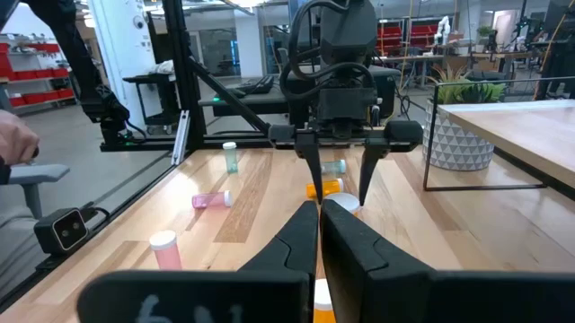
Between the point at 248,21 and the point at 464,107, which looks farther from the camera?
the point at 248,21

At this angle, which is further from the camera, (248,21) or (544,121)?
(248,21)

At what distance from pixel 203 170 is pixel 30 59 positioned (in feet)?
15.783

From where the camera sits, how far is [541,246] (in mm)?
358

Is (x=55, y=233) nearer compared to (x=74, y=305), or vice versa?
(x=74, y=305)

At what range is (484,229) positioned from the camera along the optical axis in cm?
39.7

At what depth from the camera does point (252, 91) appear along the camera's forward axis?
1289 mm

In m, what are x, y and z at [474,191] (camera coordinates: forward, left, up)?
(0.497, -0.315, -0.051)

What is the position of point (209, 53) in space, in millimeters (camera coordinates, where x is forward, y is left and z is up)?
(4008, 1140, 1511)

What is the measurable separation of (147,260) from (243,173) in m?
0.288

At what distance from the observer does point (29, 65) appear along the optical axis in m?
3.843

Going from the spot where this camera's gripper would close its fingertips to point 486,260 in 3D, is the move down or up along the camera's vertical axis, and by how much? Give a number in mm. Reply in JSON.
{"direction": "down", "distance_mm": 98}

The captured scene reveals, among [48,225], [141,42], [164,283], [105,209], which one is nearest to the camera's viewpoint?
[164,283]

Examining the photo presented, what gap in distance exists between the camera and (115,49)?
3.784 meters

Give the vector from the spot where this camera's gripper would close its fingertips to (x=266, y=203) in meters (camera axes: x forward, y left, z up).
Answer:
(0.393, 0.055, -0.052)

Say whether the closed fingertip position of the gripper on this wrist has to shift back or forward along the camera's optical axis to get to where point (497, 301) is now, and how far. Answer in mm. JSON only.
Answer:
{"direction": "back", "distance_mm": 74}

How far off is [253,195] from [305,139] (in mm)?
215

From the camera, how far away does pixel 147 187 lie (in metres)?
0.586

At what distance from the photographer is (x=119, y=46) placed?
378.1 centimetres

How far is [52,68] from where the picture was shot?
161.62 inches

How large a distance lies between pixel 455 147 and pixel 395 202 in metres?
0.198

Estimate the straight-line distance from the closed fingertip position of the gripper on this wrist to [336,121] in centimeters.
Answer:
25.6

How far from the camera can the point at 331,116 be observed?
316 millimetres

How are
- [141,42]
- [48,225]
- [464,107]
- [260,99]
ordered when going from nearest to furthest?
[48,225], [464,107], [260,99], [141,42]

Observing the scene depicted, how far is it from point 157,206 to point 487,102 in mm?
625

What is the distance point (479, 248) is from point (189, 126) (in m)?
0.683

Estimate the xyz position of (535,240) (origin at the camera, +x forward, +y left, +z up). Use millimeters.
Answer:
(370, -314, -100)
